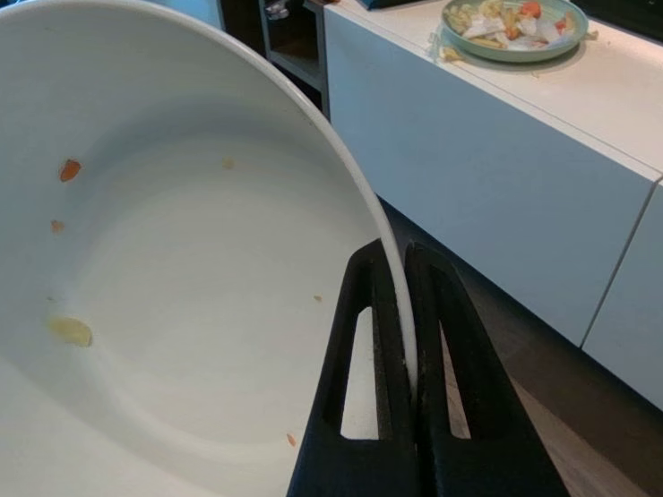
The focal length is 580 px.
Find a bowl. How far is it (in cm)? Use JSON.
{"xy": [555, 7], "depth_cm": 82.3}
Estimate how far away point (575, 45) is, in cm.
77.7
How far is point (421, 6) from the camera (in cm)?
86.7
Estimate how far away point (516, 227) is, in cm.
78.8
